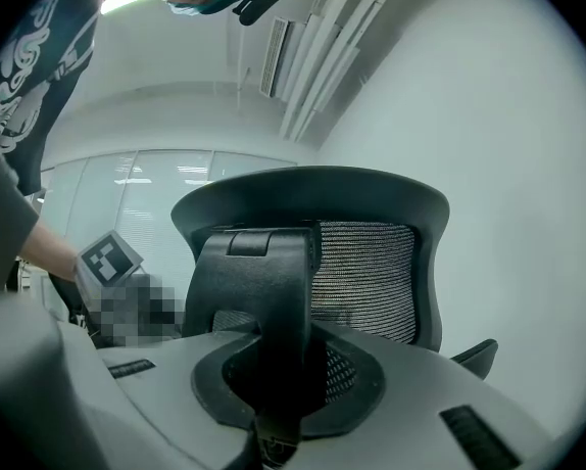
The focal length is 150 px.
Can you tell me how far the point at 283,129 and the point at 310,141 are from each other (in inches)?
18.33

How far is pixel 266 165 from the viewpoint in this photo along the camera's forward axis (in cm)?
182.2

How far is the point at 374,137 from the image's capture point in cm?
100.7

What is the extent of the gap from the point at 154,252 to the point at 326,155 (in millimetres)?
2259

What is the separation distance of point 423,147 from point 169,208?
219.7cm

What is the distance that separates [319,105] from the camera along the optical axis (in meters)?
1.420

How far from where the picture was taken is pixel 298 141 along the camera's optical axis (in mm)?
1996

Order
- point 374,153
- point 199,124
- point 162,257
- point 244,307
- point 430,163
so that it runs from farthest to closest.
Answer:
point 199,124, point 162,257, point 374,153, point 430,163, point 244,307

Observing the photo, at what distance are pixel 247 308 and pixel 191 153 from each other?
216.5 centimetres

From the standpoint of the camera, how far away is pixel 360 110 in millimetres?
1137

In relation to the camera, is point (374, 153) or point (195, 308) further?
point (374, 153)

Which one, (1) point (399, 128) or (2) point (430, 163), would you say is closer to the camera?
(2) point (430, 163)

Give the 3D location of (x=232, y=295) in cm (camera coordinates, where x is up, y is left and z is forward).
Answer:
(-3.4, 3.4, 7.9)

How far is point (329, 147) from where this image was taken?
5.653 feet

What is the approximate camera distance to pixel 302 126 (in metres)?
1.711

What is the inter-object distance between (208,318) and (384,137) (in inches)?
52.12

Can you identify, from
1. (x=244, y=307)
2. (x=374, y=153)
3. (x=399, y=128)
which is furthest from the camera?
(x=374, y=153)

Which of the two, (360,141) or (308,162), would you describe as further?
(308,162)

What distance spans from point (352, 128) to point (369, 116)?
23.5 cm

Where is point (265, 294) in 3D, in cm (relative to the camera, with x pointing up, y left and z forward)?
(-3.1, 1.4, 7.6)

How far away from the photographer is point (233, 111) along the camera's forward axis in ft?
5.788

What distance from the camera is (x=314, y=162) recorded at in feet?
6.649

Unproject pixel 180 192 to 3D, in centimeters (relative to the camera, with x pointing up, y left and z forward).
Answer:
(47.5, 125.0, 146.8)
